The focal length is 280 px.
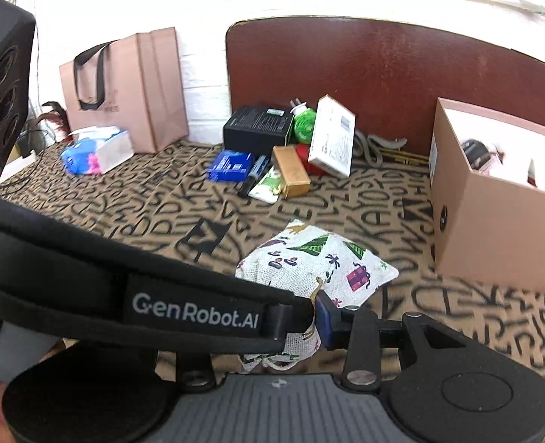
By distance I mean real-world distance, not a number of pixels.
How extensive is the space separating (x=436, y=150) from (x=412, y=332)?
0.36 meters

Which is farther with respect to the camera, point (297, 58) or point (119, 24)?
point (119, 24)

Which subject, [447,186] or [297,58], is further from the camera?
[297,58]

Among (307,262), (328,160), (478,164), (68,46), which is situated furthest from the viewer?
(68,46)

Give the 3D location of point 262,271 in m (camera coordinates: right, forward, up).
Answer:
(-0.005, 0.142, -0.025)

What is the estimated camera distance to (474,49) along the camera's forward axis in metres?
0.29

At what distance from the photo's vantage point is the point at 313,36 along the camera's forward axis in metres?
0.39

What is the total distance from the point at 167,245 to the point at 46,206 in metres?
0.33

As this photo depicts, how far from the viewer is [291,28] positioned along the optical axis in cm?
40.0

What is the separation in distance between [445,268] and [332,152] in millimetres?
221

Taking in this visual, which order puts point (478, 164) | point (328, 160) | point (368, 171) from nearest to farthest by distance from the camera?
point (478, 164), point (328, 160), point (368, 171)

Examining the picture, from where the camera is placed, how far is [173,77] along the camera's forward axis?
0.52 metres

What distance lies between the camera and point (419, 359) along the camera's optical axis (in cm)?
5.9

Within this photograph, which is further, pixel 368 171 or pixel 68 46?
pixel 68 46

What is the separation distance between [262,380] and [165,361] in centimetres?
16.2

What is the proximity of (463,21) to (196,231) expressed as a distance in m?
0.52

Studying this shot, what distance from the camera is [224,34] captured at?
456 mm

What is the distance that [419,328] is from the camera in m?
0.08

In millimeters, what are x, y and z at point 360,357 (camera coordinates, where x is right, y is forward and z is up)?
(23, 64, -35)

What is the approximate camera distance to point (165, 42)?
1.522 feet

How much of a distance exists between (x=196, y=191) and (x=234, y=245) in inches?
5.54

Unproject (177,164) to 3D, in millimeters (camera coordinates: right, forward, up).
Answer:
(-167, 473, 100)

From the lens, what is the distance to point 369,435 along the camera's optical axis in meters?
0.04
